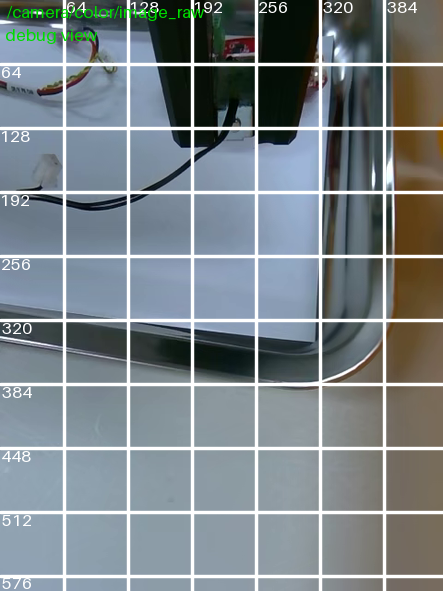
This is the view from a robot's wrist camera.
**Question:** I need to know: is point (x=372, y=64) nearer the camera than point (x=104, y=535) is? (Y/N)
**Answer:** N.

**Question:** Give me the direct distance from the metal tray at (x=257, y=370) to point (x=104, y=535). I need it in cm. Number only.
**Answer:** 8.8

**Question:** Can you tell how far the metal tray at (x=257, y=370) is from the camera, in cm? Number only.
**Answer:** 12.7

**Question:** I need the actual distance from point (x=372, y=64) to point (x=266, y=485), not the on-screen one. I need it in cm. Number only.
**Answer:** 21.2

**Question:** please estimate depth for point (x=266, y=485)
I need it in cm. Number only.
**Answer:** 14.1

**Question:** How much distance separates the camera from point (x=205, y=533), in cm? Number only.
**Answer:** 13.6

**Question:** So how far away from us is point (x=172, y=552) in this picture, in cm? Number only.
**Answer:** 13.4

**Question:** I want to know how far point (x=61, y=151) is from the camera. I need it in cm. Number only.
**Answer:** 20.9

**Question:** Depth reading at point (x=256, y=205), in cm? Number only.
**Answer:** 18.8

